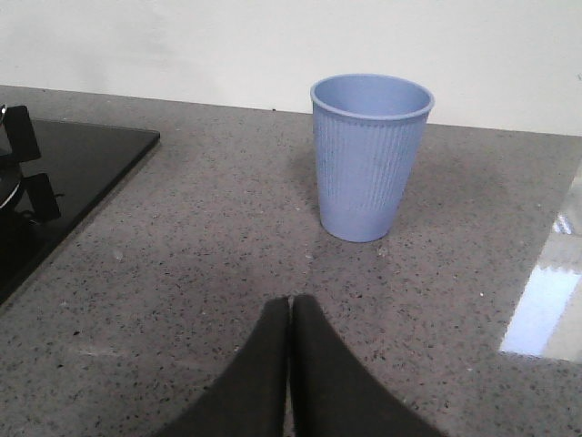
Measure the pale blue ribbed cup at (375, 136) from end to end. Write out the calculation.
Actual size ≈ 12.0 cm
Edge pixels: (371, 73), (382, 236)
Size in the image = √((382 − 371)² + (236 − 73)²) = 163 px
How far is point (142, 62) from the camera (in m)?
0.545
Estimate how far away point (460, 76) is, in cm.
48.7
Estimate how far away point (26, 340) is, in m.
0.255
